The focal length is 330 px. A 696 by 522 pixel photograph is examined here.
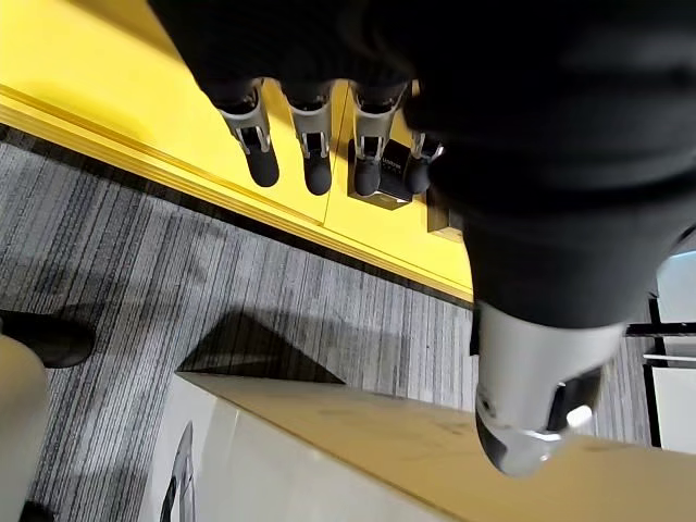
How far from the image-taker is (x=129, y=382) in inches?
18.82

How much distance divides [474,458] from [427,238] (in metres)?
0.465

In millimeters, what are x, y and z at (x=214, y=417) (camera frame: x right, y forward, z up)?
(-136, 309, -142)

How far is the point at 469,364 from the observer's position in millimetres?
939

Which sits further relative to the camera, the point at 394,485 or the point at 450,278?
the point at 450,278

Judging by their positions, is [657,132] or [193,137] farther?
[193,137]

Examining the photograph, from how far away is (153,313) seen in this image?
0.518 meters

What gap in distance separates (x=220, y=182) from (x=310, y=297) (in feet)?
1.048

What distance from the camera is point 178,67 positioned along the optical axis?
0.400 meters

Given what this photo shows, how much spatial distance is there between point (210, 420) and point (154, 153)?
309mm

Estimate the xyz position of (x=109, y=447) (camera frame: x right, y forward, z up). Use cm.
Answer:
(-34.4, 44.6, -24.8)

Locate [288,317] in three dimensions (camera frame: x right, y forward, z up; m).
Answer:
(-0.137, 0.646, -0.096)

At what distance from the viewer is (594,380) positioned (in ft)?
0.211

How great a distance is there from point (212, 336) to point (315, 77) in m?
0.565

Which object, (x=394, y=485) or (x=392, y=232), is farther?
(x=392, y=232)

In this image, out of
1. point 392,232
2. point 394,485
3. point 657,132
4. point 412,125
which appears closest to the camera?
point 657,132

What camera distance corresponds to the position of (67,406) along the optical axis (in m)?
0.434

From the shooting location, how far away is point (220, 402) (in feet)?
1.017

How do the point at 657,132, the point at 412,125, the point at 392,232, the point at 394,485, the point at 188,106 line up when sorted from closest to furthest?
the point at 657,132 → the point at 412,125 → the point at 394,485 → the point at 188,106 → the point at 392,232

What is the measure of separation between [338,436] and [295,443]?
2.9 centimetres

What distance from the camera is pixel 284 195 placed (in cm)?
46.6

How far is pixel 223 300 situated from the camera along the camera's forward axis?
58.2cm

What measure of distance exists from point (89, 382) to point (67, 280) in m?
0.149
